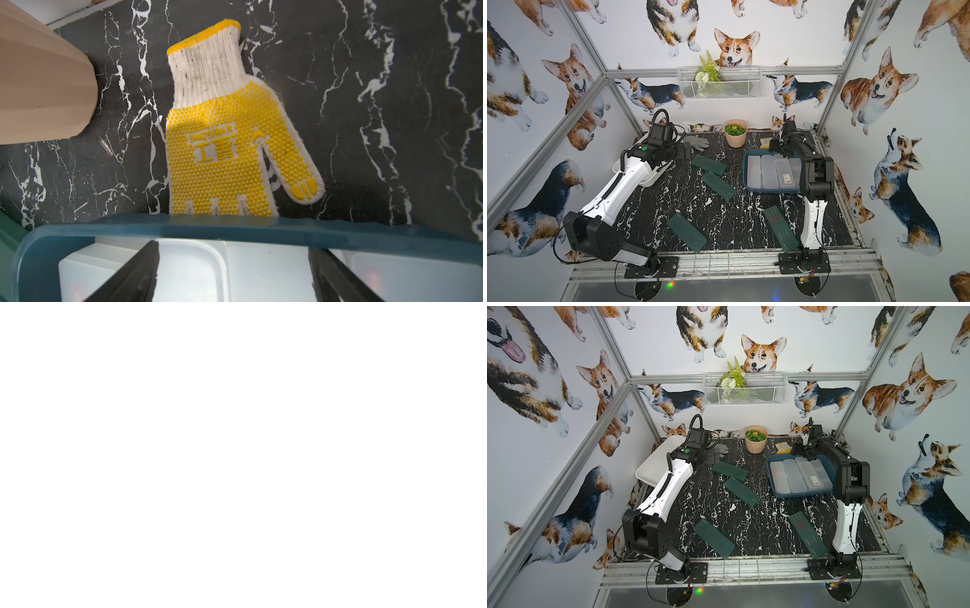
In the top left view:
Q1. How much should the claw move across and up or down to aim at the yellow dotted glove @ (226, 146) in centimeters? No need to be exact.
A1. left by 1cm / up by 2cm

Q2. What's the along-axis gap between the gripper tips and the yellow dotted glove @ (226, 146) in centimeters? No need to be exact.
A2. 8cm

